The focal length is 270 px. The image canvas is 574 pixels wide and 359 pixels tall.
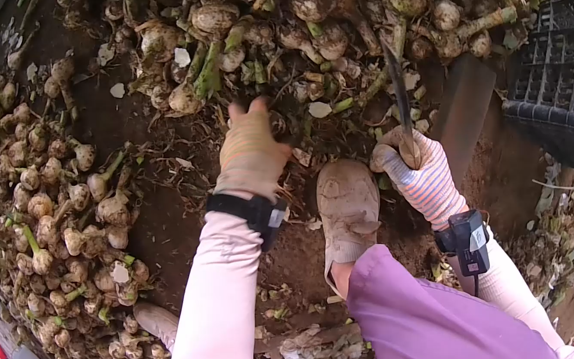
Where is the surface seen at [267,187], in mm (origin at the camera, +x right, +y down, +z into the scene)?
(-20, 8, 276)

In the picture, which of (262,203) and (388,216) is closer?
(262,203)

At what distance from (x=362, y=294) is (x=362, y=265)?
3.8cm

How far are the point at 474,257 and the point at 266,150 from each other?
250mm

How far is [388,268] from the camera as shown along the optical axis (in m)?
0.245

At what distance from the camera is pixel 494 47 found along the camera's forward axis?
31.9 cm

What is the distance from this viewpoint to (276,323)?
514 mm

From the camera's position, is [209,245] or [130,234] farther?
[130,234]

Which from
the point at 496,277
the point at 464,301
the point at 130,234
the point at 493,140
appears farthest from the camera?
the point at 130,234

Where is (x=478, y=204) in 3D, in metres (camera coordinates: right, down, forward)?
(0.363, 0.046, 0.409)

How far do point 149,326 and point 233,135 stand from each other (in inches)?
17.10

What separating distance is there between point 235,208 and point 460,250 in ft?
0.754

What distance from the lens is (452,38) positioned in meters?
0.283

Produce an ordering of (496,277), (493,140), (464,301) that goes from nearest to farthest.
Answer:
(464,301) < (496,277) < (493,140)

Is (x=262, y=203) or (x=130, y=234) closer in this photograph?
(x=262, y=203)

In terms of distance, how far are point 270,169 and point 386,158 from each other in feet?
0.408

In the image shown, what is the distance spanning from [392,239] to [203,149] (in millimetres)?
360

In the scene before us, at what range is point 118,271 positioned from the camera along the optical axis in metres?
0.386

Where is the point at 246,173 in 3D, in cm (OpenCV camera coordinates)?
(-4.3, -0.6, 27.8)

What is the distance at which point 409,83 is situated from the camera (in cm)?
34.7

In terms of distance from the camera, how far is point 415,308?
0.649 ft

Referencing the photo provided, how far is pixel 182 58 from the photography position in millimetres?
321

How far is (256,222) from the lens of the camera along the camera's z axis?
265 mm
